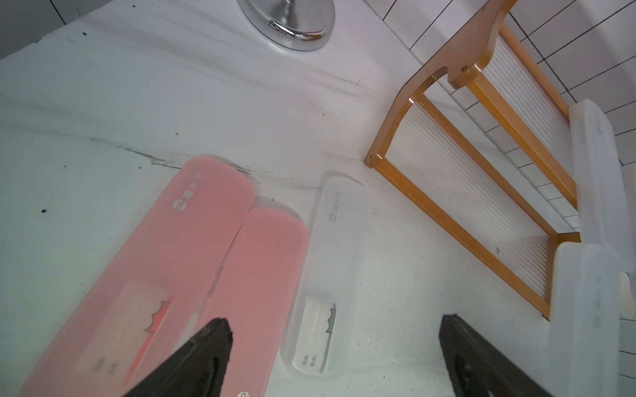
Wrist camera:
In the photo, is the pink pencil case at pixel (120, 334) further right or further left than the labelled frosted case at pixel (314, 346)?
left
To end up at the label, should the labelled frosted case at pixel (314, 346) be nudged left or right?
left
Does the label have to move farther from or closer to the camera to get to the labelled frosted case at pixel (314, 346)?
farther
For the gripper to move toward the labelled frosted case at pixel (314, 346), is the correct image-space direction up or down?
down
